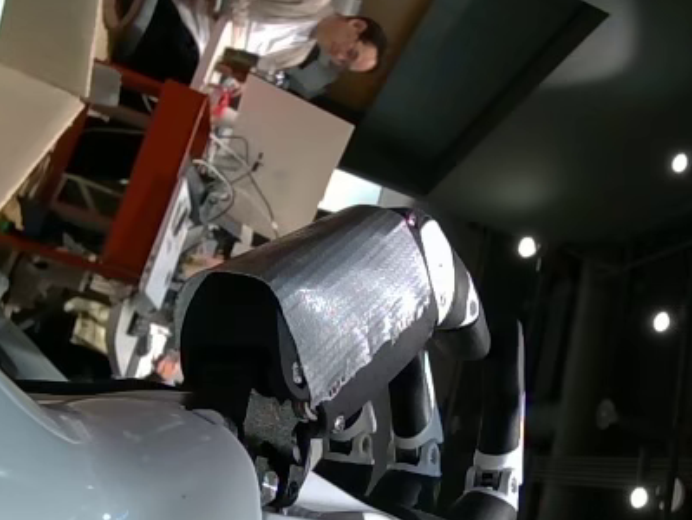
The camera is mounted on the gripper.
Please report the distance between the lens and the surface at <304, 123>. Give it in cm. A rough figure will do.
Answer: 194
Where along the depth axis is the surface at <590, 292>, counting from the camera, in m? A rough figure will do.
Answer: 4.56
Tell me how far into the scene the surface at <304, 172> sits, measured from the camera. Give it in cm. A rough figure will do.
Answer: 199
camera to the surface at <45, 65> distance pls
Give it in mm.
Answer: 487
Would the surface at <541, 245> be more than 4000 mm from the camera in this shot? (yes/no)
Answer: Yes.
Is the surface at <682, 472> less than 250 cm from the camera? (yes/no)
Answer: No.
